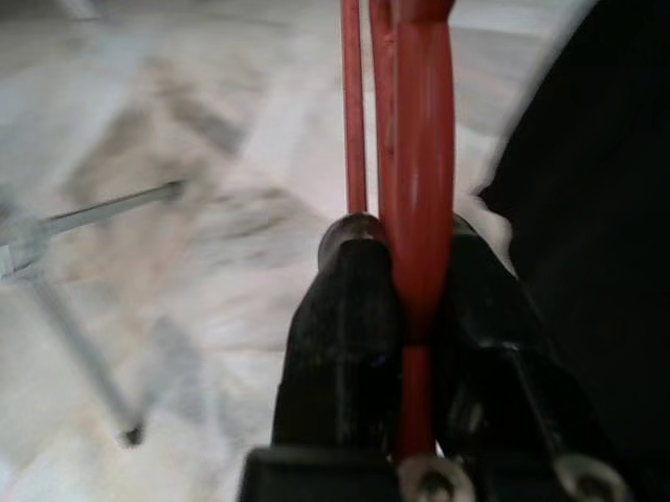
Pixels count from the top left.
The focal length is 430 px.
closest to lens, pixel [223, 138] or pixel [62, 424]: pixel [62, 424]
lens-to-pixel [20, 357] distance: 79.1 cm
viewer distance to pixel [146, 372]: 75.9 cm
